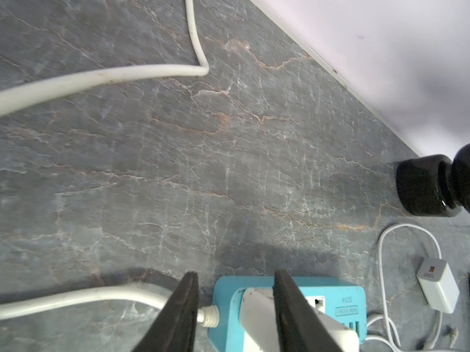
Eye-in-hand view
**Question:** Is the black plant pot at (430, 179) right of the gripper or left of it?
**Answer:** right

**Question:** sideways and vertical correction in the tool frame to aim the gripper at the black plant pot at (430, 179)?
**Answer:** 29.2 cm right; 6.5 cm down

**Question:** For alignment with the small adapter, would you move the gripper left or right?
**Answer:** right

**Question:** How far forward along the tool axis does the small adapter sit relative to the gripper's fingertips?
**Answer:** approx. 13.2 cm

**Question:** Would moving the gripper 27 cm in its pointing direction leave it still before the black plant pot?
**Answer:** no

